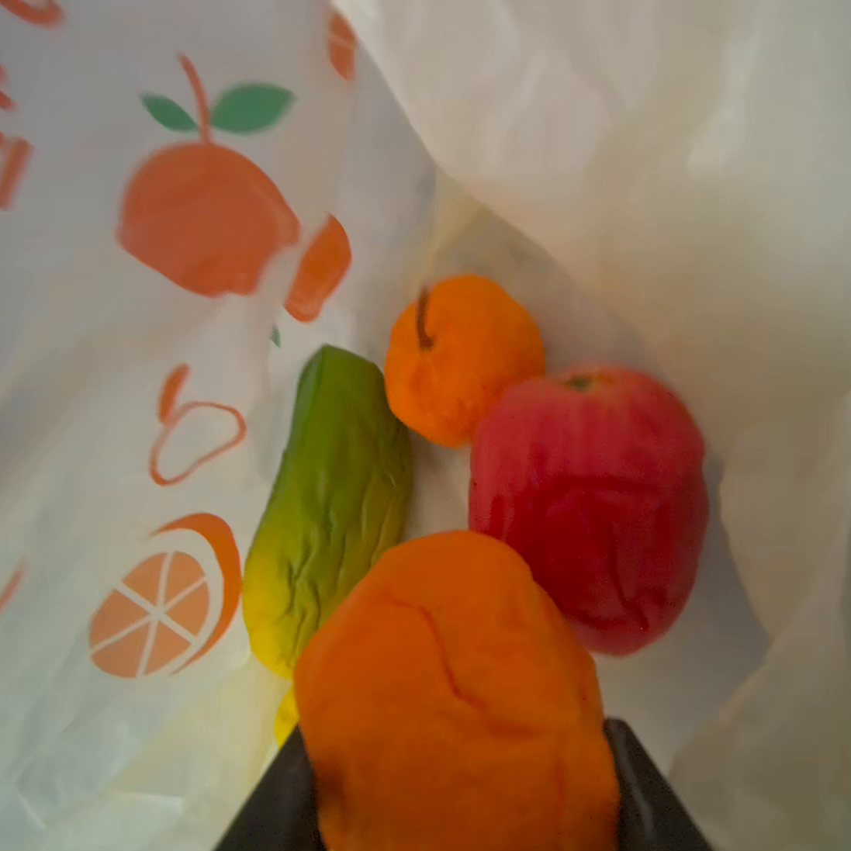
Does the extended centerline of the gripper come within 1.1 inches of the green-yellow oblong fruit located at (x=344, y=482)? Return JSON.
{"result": false}

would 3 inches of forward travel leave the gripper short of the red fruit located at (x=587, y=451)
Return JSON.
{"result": false}

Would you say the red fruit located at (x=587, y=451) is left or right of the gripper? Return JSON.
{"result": "right"}

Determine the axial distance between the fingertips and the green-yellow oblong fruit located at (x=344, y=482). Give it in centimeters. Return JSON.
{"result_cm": 8.9}

